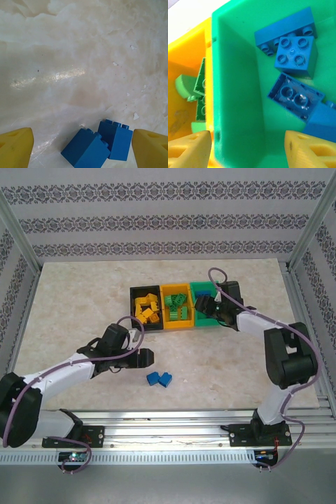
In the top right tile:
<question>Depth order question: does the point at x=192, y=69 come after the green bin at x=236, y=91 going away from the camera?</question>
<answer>Yes</answer>
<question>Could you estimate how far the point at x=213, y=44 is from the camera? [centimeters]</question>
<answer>13.2</answer>
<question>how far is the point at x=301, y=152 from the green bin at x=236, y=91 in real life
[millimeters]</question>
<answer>81</answer>
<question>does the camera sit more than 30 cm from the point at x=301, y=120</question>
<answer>No</answer>
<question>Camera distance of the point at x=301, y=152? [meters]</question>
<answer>0.067</answer>
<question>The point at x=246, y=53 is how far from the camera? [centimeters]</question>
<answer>17.0</answer>
